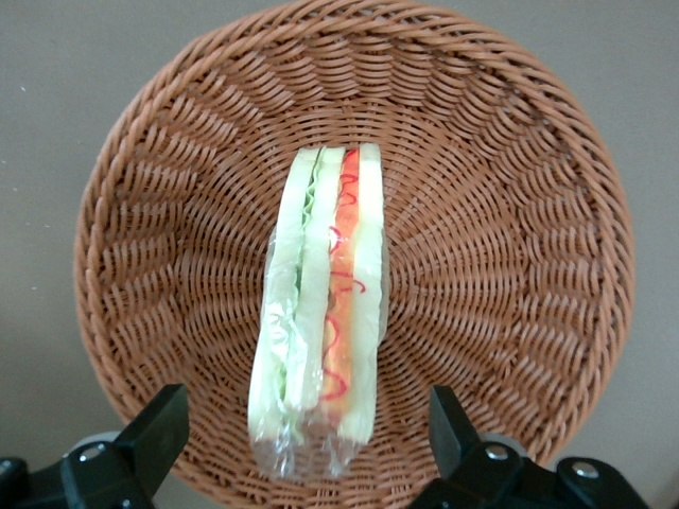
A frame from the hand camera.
What's the as-the-crow-flies distance from the sandwich at (x=318, y=308) to the round reddish-brown wicker basket at (x=552, y=266), in centimeters?
Answer:
15.6 cm
Distance of pixel (x=604, y=421) relative to pixel (x=238, y=175), in centimeters?
Answer:
30.1 cm
Is the sandwich at (x=318, y=308) more in the foreground than pixel (x=238, y=175)? Write 1 for yes and 0 for no.
Answer:
1
